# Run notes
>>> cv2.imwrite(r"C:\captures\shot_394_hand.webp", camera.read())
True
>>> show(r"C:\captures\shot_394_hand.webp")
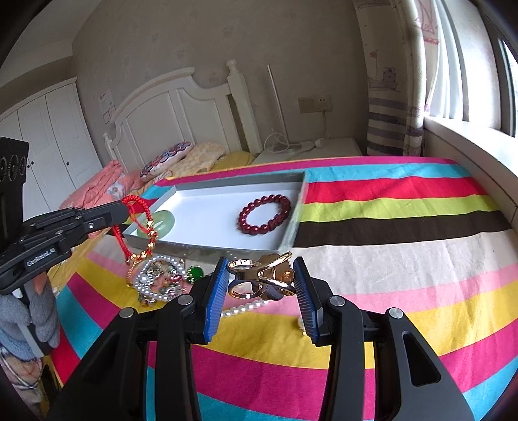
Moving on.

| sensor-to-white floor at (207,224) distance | 306 millimeters |
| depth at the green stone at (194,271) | 219 millimeters |
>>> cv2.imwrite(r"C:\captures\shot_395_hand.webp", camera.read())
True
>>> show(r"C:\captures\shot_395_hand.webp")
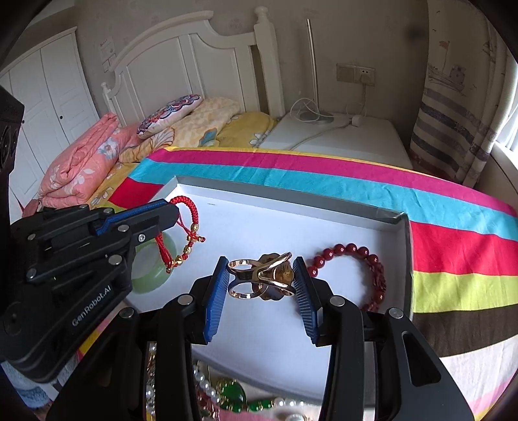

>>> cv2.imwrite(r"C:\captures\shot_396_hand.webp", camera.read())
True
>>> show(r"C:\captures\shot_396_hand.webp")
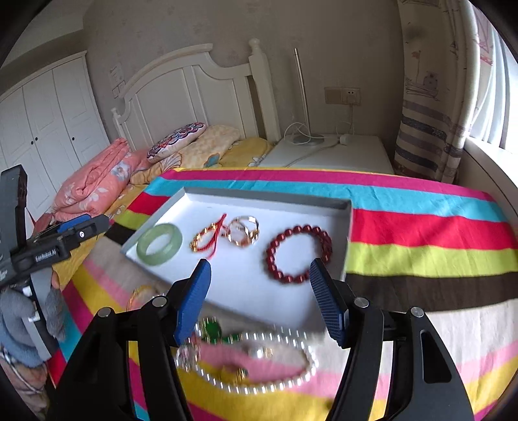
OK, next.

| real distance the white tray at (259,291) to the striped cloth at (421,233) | 219 millimeters |
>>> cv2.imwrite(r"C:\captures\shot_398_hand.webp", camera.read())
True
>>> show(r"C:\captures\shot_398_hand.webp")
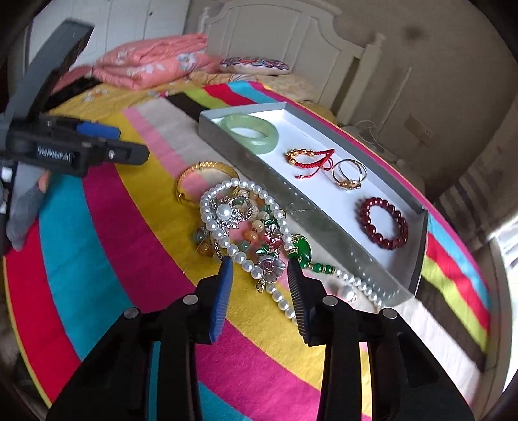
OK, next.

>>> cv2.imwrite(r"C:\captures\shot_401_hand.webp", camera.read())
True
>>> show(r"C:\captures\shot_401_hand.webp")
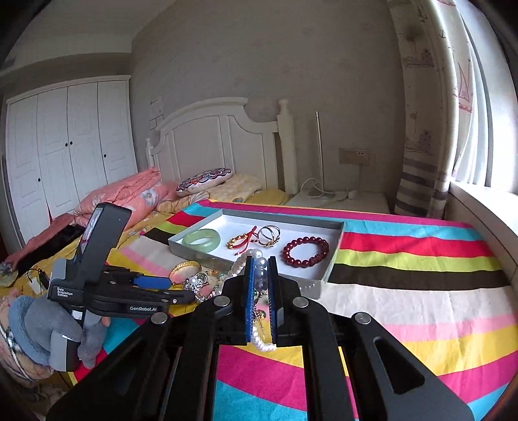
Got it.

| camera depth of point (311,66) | 909 millimeters |
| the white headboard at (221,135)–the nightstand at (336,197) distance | 889 millimeters |
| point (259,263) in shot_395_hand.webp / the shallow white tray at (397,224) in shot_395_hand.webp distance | 143 millimeters |
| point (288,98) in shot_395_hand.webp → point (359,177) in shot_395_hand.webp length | 791 millimeters |
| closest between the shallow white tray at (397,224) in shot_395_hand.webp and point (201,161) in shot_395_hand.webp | the shallow white tray at (397,224) in shot_395_hand.webp |
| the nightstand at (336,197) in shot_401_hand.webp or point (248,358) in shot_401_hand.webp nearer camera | point (248,358) in shot_401_hand.webp |
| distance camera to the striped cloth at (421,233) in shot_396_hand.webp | 198 millimeters |
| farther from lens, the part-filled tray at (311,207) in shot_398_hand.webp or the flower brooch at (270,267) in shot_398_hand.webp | the part-filled tray |
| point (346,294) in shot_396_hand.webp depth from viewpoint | 80 millimeters |
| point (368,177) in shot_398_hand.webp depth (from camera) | 263 millimeters |
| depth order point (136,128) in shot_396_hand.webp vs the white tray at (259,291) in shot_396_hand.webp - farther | point (136,128) in shot_396_hand.webp |
